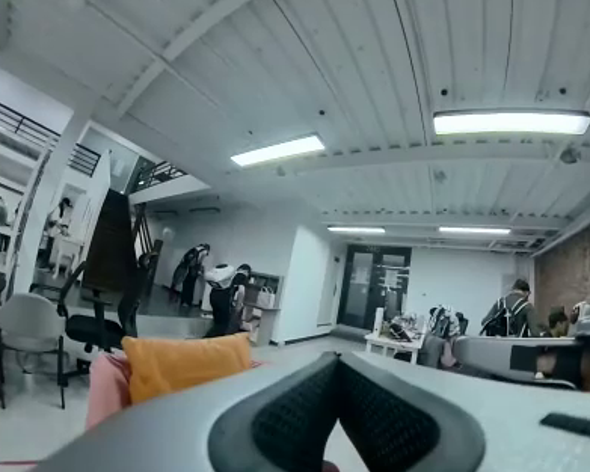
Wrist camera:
spatial distance the point at column 390, row 128 to the point at column 491, row 263 (centimetres) = 452
distance from camera to the point at column 491, row 263 (centimetres) = 413
the point at column 150, row 98 to the point at column 311, row 76 straight line (centimetres) = 196
spatial distance the point at column 181, row 154 to the point at column 279, row 59 (centimetres) = 238
more distant of the point at column 311, row 76 / the point at column 359, row 347 = point at column 359, row 347
further back: the point at column 279, row 59 or the point at column 390, row 128 = point at column 390, row 128
farther from lens, the point at column 150, row 98 or the point at column 181, row 154 = point at column 181, row 154
